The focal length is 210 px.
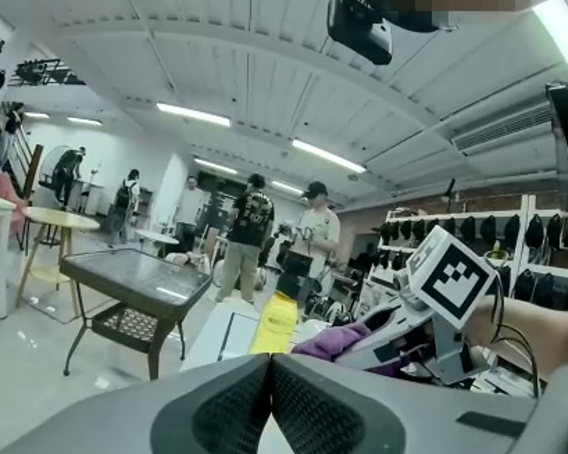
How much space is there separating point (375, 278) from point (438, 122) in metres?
2.257

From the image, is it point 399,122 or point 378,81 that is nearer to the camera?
point 378,81

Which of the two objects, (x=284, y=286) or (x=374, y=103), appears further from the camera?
(x=374, y=103)

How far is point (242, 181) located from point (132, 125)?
9.614 feet

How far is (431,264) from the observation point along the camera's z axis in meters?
0.173

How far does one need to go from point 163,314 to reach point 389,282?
9.265 feet

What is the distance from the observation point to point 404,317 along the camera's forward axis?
19.6cm

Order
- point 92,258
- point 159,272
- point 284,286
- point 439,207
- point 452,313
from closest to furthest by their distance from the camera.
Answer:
point 452,313, point 284,286, point 92,258, point 159,272, point 439,207

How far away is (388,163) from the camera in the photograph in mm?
3641

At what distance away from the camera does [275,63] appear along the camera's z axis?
85.44 inches

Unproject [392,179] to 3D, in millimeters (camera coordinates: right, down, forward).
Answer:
(2270, -1019, 4193)

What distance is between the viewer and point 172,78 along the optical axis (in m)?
2.707

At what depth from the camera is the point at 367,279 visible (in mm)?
3133

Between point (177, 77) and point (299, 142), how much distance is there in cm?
215.9

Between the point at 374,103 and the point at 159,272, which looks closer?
the point at 159,272

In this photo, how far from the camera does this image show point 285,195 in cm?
517.5

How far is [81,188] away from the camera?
358.1 cm

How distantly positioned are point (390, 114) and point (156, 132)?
180.62 inches

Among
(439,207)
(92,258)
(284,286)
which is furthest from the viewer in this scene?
(439,207)

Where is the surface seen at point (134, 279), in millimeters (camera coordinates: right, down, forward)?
(-654, 219, 766)

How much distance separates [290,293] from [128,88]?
15.803ft

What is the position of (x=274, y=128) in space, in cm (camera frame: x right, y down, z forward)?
(-16.0, -181.7, 372.4)

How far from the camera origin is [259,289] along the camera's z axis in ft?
12.969
